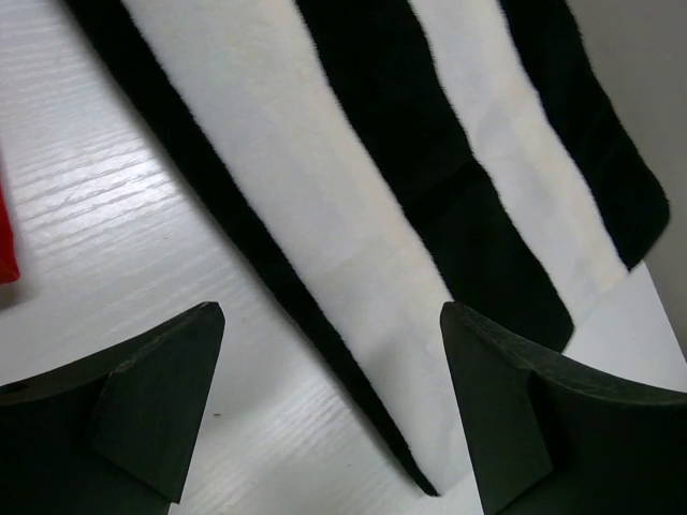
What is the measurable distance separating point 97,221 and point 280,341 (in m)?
0.084

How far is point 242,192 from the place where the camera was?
0.574 ft

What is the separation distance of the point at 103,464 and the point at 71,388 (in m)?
0.016

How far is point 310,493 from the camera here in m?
0.177

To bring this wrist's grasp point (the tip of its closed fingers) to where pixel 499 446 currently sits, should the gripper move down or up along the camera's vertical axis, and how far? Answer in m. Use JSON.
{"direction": "down", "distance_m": 0.026}

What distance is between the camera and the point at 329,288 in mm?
188

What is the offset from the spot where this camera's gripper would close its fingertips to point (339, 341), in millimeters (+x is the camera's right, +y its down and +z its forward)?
(3, 19, 39)

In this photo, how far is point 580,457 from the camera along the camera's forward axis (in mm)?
63

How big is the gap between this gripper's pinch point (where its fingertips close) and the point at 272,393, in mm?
52

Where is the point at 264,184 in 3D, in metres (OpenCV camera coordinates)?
(-0.035, -0.034, 0.180)

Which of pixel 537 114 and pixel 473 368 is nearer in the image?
pixel 473 368

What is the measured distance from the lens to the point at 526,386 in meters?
0.081

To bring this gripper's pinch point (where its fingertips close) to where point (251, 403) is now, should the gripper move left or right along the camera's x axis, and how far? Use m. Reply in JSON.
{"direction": "left", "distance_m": 0.033}

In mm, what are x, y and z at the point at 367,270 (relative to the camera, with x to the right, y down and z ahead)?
(10, 3, 198)

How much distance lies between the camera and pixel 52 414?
6.4 centimetres

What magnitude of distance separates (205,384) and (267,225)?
0.072 meters

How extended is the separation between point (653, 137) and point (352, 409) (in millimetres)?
295

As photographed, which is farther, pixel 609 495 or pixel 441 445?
pixel 441 445

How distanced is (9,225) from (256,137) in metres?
0.094

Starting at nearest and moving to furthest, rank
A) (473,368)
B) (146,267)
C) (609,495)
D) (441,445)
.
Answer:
1. (609,495)
2. (473,368)
3. (146,267)
4. (441,445)

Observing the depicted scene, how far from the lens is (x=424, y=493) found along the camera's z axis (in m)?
0.203

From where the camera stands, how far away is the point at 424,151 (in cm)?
21.2

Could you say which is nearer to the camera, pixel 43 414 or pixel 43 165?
pixel 43 414

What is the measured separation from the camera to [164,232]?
0.161 m

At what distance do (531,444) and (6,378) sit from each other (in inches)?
6.11

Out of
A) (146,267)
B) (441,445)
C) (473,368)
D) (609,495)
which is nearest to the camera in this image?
(609,495)

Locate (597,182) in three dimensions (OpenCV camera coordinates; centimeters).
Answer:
(16.0, -5.1, 26.5)
